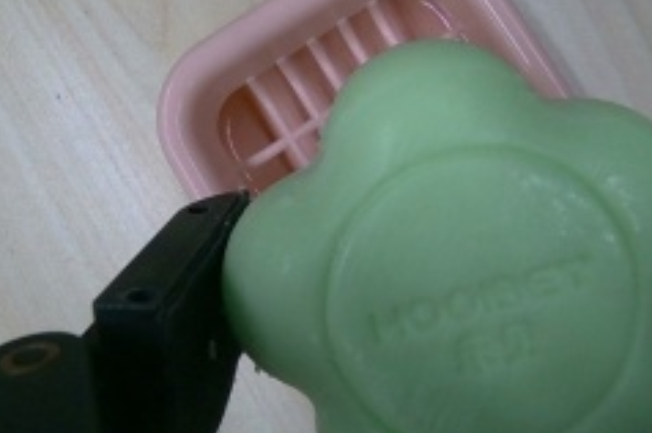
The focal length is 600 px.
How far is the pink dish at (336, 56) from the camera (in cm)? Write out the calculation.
Actual size ≈ 8.3 cm
Edges: (160, 111), (510, 2)
Size in the image = √((510 − 160)² + (111 − 2)²) = 367 px
Distance = focal length × actual size / size in the image = 600 × 8.3 / 367 = 13.6 cm
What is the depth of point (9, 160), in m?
0.168
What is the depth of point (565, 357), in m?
0.069
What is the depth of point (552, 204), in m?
0.067
